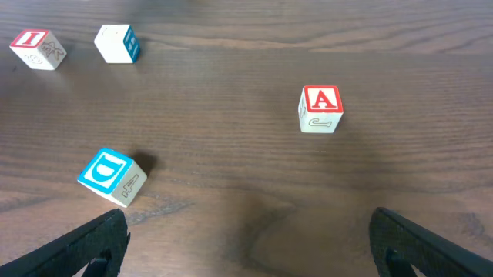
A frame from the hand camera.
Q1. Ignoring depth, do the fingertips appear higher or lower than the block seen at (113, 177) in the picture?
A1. Lower.

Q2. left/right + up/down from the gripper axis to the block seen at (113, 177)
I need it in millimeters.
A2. 92 millimeters to the left, then 26 millimeters down.

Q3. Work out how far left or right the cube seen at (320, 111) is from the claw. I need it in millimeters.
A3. 61 millimeters to the right.

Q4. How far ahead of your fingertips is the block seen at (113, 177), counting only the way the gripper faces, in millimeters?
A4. ~74 millimeters.

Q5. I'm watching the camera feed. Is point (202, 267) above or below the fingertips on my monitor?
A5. Below.

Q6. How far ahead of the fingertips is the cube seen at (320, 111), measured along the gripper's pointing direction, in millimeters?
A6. ~121 millimeters.

